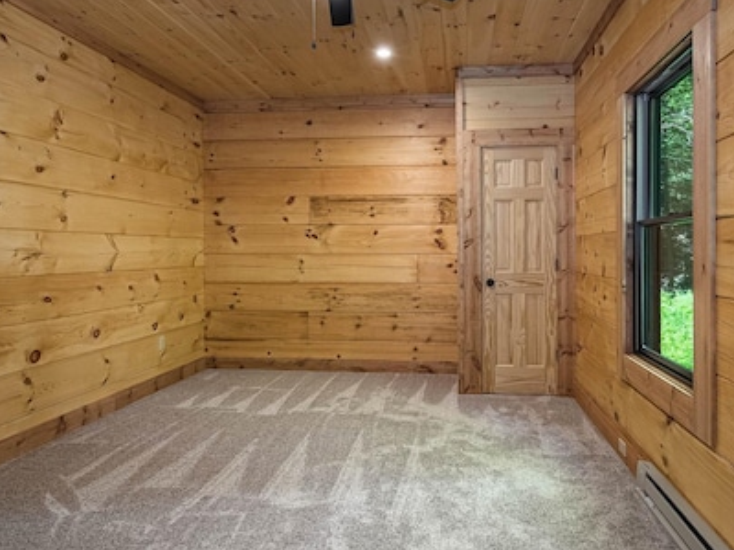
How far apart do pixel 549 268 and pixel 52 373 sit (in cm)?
348

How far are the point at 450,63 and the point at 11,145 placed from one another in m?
2.95

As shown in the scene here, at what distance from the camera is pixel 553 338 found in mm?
3790

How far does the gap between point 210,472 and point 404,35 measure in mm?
2947

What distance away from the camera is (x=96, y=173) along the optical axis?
3.51 metres

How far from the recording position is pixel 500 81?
3853mm

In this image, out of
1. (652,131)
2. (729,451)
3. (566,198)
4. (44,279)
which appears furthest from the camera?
(566,198)

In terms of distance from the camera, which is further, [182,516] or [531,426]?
[531,426]

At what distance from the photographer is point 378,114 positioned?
4.65 m

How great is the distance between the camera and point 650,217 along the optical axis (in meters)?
2.54

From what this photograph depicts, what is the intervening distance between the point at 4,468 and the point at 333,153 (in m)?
3.38

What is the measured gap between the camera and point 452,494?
2.27 m

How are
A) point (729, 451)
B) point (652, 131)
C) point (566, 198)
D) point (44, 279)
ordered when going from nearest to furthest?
1. point (729, 451)
2. point (652, 131)
3. point (44, 279)
4. point (566, 198)

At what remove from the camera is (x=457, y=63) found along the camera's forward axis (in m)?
3.80

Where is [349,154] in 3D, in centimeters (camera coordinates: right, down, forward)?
(-15, -115, 470)

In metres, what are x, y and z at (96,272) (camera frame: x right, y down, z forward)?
(-1.86, -0.02, 3.52)

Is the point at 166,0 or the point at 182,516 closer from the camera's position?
the point at 182,516

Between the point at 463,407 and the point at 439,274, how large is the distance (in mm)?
1441

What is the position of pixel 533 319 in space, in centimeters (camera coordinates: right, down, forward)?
(132, 35, 382)

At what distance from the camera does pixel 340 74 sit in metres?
4.11

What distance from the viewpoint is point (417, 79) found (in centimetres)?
419

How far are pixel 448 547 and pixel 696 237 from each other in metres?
1.50

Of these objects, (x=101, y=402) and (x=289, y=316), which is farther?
(x=289, y=316)
